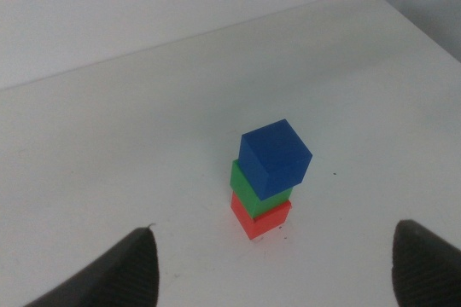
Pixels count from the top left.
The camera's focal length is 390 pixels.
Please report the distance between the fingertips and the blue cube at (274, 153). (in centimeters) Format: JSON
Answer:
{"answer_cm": 24}
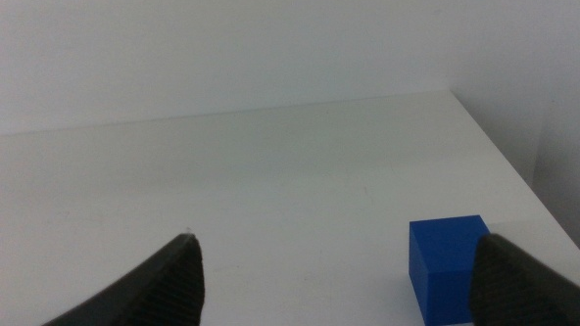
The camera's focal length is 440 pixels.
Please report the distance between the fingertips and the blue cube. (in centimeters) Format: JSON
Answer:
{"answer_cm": 19}
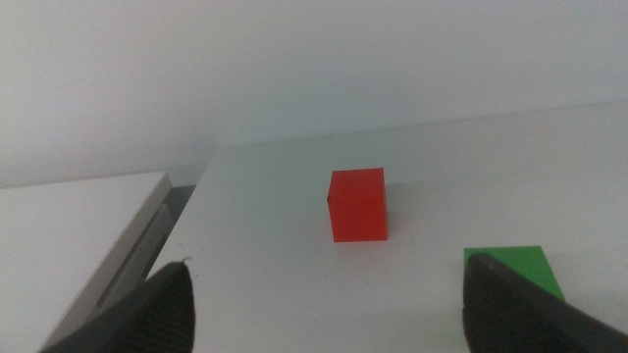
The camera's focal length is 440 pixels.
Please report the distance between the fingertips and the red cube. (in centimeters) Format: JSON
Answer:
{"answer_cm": 27}
